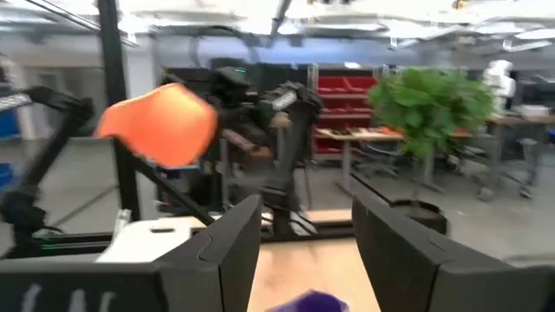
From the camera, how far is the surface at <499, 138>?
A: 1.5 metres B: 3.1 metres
B
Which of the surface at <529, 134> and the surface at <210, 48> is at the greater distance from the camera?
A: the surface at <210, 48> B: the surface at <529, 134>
A
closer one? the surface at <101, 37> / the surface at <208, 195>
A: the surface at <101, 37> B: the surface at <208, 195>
A
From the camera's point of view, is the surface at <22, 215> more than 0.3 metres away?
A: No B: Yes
B
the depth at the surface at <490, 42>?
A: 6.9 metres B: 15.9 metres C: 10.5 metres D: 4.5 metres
D
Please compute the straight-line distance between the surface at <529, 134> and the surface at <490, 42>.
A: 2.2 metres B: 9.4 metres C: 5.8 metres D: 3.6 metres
A
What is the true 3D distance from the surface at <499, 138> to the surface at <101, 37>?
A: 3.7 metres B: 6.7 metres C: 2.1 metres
A
